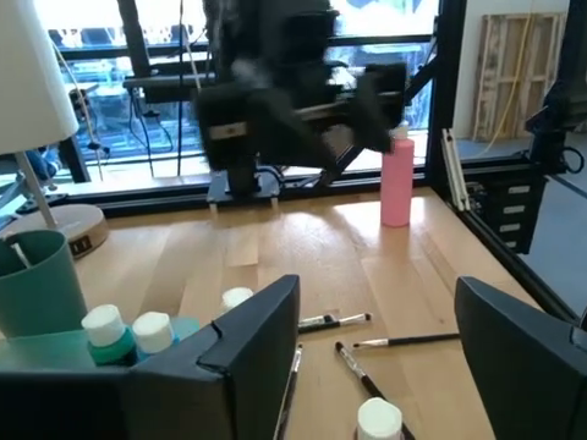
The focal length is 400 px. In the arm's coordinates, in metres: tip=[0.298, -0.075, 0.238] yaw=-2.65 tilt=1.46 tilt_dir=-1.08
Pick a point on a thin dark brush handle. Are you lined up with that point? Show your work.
Thin dark brush handle: at (416, 340)
Spot straight below the gripper: below the image
Offset right in the image ≈ 0.069 m
Offset up in the image ≈ 0.231 m
Image right, in the arm's axes = (cos(yaw), sin(yaw)) = (cos(-2.65), sin(-2.65)) = (-0.882, -0.472)
Image up, in the arm's axes = (-sin(yaw), cos(yaw)) = (0.472, -0.882)
Move = offset right × image right + offset up × image up = 0.069 × (-0.882, -0.472) + 0.231 × (0.472, -0.882) = (0.048, -0.236) m
New position = tip + move = (0.298, -0.075) + (0.048, -0.236) = (0.346, -0.311) m
Distance to move = √(0.048² + (-0.236)²) = 0.241 m
Lined up (within 0.02 m)? 0.241 ≥ 0.02, so no
